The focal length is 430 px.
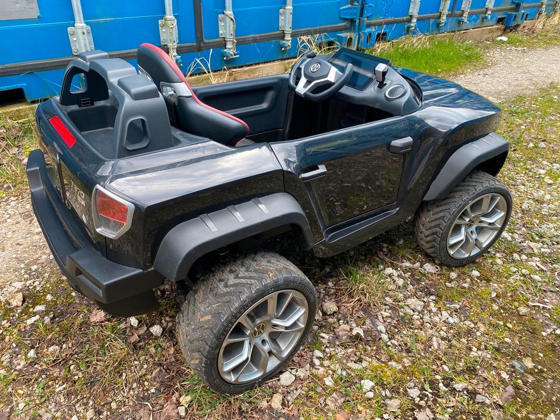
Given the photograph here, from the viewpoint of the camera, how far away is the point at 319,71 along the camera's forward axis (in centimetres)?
271

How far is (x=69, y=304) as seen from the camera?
2.68m

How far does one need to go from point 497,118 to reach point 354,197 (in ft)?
4.22

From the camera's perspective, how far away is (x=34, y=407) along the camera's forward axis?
212cm

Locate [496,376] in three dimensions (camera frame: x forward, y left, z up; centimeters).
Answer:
(234, -118, -91)

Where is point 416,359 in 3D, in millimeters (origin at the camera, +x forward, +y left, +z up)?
(2420, -773, -845)

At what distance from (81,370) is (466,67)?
24.8 feet

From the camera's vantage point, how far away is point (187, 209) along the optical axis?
179 cm

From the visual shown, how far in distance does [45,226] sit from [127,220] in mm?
838

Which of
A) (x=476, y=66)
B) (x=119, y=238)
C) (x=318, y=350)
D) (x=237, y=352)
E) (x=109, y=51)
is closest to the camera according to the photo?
(x=119, y=238)

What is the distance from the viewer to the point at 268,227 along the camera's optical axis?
76.5 inches

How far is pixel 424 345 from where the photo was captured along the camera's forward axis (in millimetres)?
2512

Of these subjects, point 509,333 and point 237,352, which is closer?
point 237,352

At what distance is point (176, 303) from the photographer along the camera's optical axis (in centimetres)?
270

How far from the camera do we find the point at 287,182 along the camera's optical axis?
2051 millimetres

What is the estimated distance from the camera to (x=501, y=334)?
259 cm

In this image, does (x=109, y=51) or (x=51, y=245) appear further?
(x=109, y=51)

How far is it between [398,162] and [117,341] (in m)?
1.93

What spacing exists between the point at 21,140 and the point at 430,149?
13.1 feet

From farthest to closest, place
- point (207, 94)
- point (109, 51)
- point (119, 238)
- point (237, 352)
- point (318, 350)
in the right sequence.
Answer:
point (109, 51), point (207, 94), point (318, 350), point (237, 352), point (119, 238)

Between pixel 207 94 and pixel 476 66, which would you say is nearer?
pixel 207 94

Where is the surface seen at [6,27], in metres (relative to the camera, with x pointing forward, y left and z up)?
(4.02, 2.57, 1.71)

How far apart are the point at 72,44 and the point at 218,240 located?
145 inches
